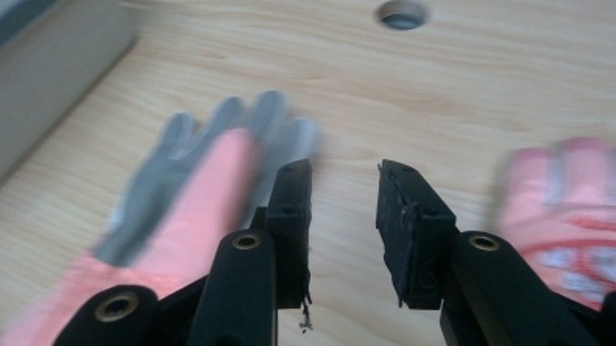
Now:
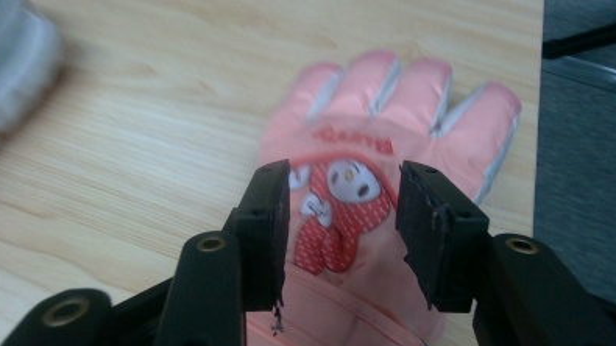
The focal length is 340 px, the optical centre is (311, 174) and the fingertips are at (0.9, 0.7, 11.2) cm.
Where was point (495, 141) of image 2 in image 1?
out of view
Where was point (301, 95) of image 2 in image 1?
[531, 182]
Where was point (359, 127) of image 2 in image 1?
out of view
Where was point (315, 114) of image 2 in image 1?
[555, 201]
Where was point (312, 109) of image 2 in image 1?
[546, 195]
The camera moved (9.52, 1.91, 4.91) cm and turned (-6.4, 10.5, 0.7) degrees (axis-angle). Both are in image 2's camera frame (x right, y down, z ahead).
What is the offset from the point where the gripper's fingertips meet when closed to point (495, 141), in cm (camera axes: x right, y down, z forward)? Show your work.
In image 1: out of view, so can't triangulate
Depth ≈ 13.9 cm
Right of the camera = (x − centre x) × depth / focal length = (495 − 311) × 13.9 / 340 = 7.5 cm
Down from the camera = (y − centre y) × depth / focal length = (141 − 174) × 13.9 / 340 = -1.3 cm
From the fingertips = (right, down, depth) − fingertips = (7.5, -1.3, 13.9) − (0.9, 0.7, 11.2) = (6.6, -2.0, 2.7) cm
Would the fingertips close on that exact spot? no
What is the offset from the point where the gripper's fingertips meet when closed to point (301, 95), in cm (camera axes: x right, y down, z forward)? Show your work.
In image 1: (531, 182)
Lens distortion: small
Corrected for the turn = (531, 182) rotated by (6.4, -10.5, -0.7) degrees = (452, 143)
Disparity in x = 452 − 301 = 151 px
Pixels from centre = 452 − 311 = 141 px
Depth = (focal length × move right − pixels from centre × move ahead) / disparity = (340 × 9.52 − 141 × 4.91) / 151 = (3236.8 − 692.31) / 151 = 2544.49 / 151 = 16.9 cm
Right of the camera = (x − centre x) × depth / focal length = (301 − 311) × 16.9 / 340 = -0.5 cm
Down from the camera = (y − centre y) × depth / focal length = (95 − 174) × 16.9 / 340 = -3.9 cm
From the fingertips = (right, down, depth) − fingertips = (-0.5, -3.9, 16.9) − (0.9, 0.7, 11.2) = (-1.4, -4.6, 5.7) cm
Would the fingertips close on that exact spot? no
